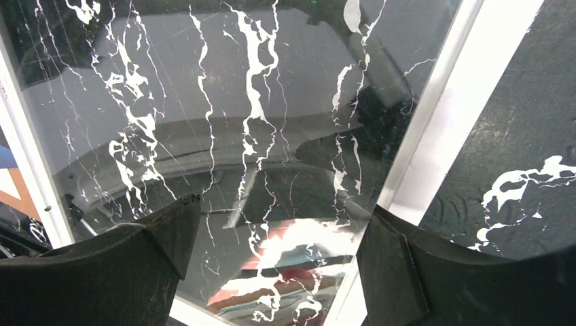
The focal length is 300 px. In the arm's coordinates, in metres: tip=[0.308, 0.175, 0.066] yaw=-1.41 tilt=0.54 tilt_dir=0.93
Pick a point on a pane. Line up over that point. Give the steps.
Pane: pixel (236, 102)
Going straight down, the gripper lands at: (305, 157)
Gap right in the picture ≈ -0.048 m
Gap up in the picture ≈ 0.031 m
Picture right, in the arm's axes = (cos(yaw), sin(yaw)) = (cos(-1.41), sin(-1.41)) = (0.160, -0.987)
Picture up, in the arm's axes = (-sin(yaw), cos(yaw)) = (0.987, 0.160)
Move = gap right × picture right + gap up × picture up = -0.048 × (0.160, -0.987) + 0.031 × (0.987, 0.160) = (0.023, 0.052) m
New position = tip + move = (0.308, 0.175) + (0.023, 0.052) = (0.331, 0.227) m
Distance to move = √(0.023² + 0.052²) = 0.057 m
Lined up before the move (within 0.02 m)? 0.057 ≥ 0.02, so no
